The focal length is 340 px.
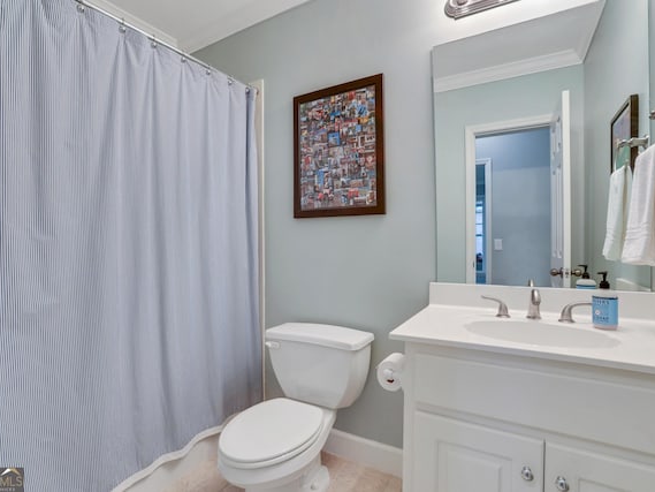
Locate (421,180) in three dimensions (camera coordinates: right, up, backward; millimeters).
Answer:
(425, 297, -1550)

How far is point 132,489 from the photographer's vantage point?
1345 millimetres

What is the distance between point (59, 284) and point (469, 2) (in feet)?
6.23

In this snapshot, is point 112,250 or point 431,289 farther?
point 431,289

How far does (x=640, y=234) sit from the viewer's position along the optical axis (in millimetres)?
1017

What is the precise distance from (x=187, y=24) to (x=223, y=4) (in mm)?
335

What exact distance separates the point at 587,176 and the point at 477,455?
108 cm

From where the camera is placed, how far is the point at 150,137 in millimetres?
1419

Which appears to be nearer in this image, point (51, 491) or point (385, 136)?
point (51, 491)

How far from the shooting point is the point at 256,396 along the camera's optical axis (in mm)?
1918

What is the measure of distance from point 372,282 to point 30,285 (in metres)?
1.32

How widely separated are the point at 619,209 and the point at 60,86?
195 centimetres

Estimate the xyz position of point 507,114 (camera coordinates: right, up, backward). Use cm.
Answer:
(73, 54, -141)

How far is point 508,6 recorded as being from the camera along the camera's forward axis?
138cm

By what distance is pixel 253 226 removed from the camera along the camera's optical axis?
192cm

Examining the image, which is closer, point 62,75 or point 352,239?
point 62,75

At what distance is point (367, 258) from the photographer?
5.49ft

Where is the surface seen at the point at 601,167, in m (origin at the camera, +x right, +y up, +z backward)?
(1.02, 0.29, -1.29)

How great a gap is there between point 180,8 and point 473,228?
6.60 feet

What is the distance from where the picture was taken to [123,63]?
1339mm

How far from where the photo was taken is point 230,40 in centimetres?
210
